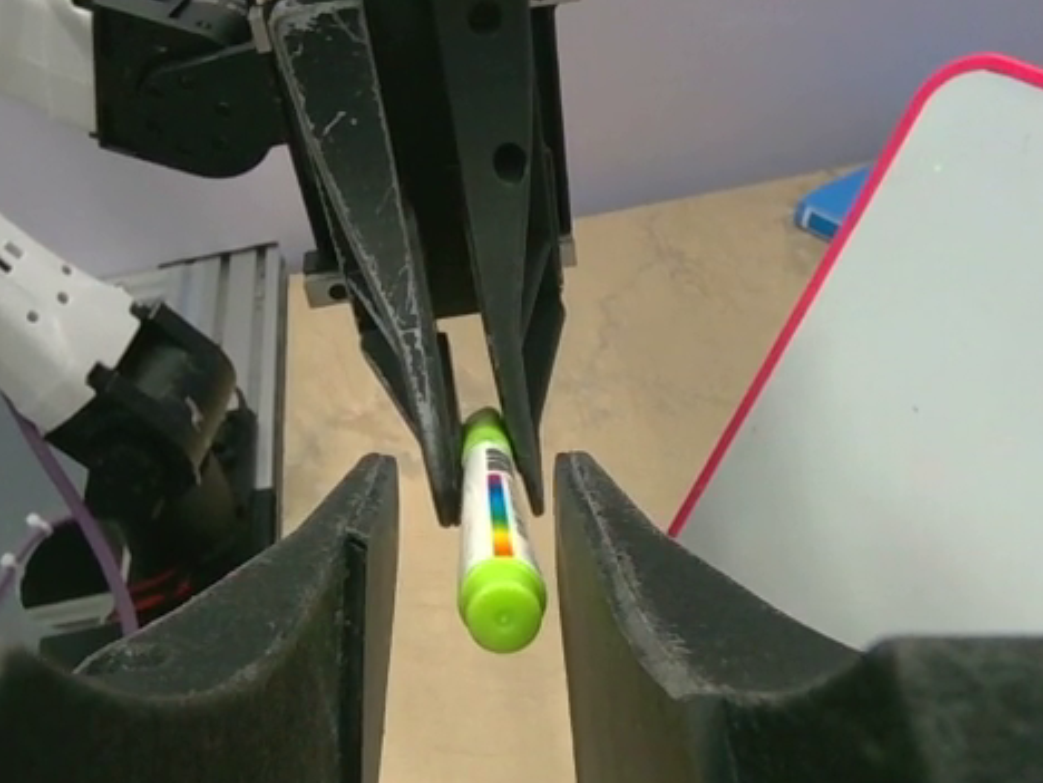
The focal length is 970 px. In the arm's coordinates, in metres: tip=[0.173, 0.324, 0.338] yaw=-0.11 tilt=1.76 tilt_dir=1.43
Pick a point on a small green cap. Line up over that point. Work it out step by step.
Small green cap: pixel (504, 590)
Where the gripper would land: (480, 490)
Error right in the picture ≈ 0.006 m
Error up in the picture ≈ -0.036 m
Picture right, in the arm's axes = (cos(yaw), sin(yaw)) = (cos(-0.11), sin(-0.11)) = (0.994, -0.110)
Picture up, in the arm's axes = (-sin(yaw), cos(yaw)) = (0.110, 0.994)
Move = error right * picture right + error up * picture up = 0.006 * (0.994, -0.110) + (-0.036) * (0.110, 0.994) = (0.002, -0.036) m
Target = tip + move = (0.173, 0.324) + (0.002, -0.036) = (0.175, 0.288) m
Distance to move = sqrt(0.002^2 + (-0.036)^2) = 0.036 m
Lined up before moving (within 0.02 m)? 0.036 >= 0.02, so no
